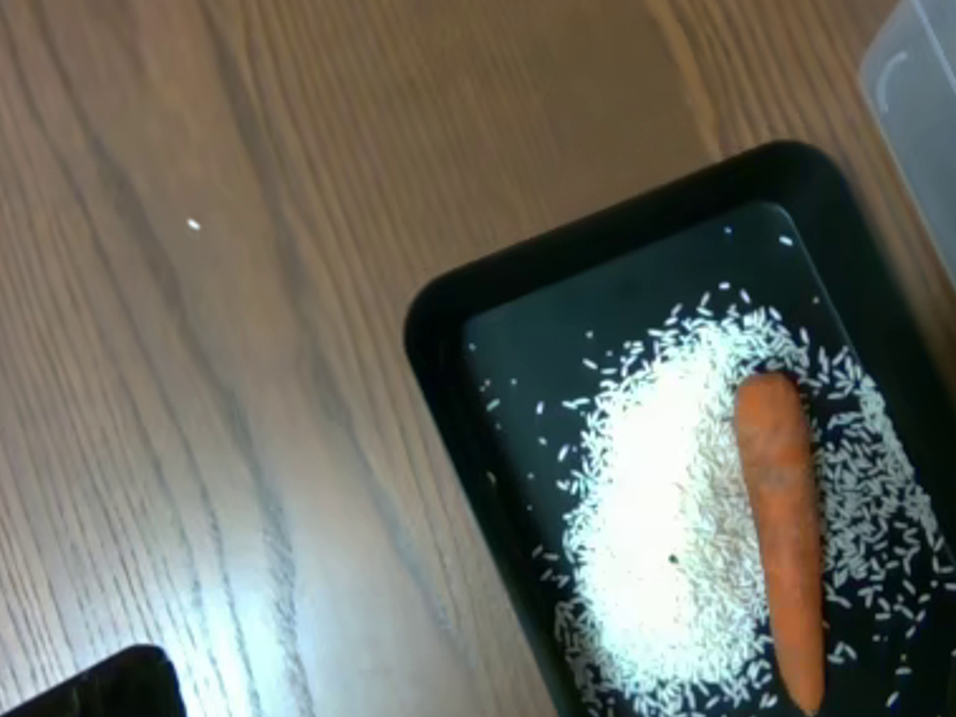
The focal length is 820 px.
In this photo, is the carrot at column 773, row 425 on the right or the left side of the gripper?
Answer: right
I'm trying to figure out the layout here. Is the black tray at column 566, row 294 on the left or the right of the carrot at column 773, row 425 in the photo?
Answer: left
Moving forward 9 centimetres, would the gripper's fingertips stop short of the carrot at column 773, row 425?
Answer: yes
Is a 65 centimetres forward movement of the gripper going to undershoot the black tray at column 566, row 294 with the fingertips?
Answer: no
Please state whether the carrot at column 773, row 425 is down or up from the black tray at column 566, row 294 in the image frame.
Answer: down
